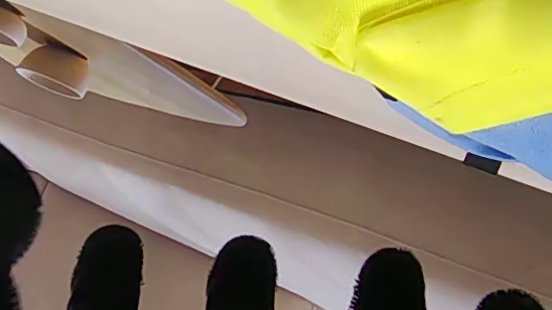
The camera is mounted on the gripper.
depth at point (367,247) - 0.510 m
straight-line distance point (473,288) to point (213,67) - 0.308 m
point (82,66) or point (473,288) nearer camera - point (473,288)
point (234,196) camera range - 0.568 m
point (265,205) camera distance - 0.554 m
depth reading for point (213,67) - 0.538 m
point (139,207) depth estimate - 0.625 m
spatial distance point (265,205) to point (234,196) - 0.036 m
